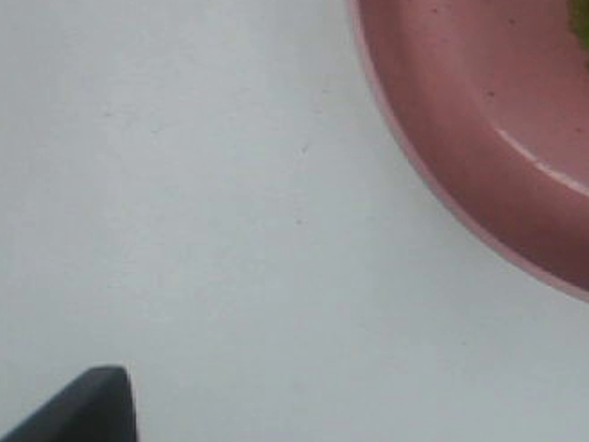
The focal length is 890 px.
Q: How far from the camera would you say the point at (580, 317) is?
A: 10.4 in
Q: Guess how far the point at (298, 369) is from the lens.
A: 11.0 in
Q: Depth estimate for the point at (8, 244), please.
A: 11.3 in
